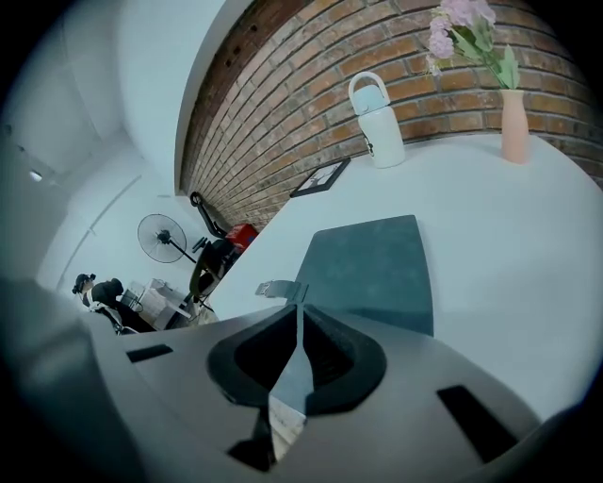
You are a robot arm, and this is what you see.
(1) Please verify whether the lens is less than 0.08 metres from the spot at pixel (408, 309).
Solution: no
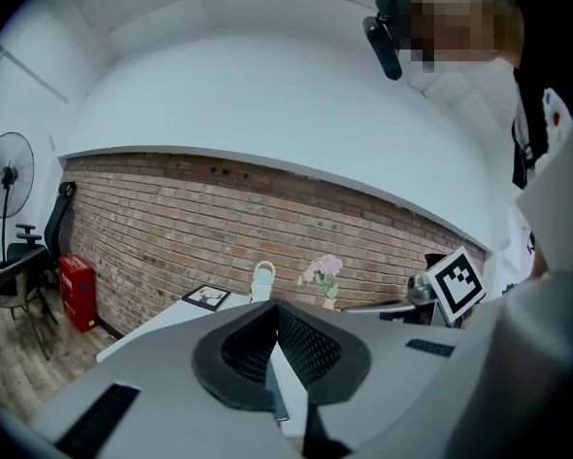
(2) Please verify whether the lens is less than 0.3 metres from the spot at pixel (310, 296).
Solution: no
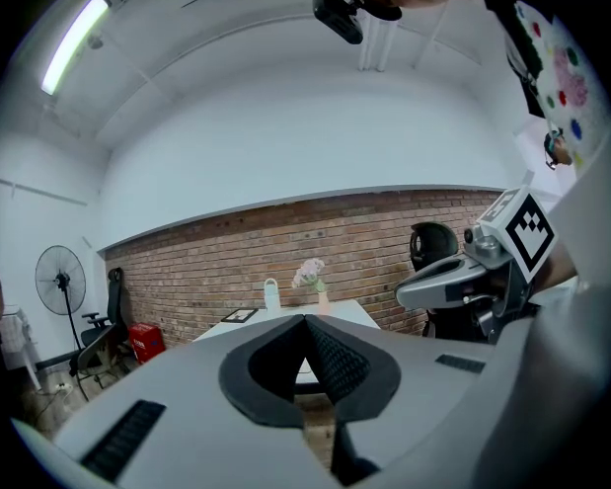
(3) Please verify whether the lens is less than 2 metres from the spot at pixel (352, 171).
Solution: yes
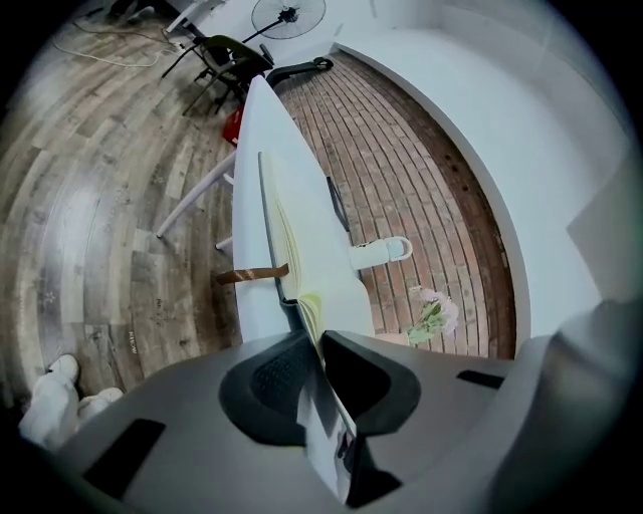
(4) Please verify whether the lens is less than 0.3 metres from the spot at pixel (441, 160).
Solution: no
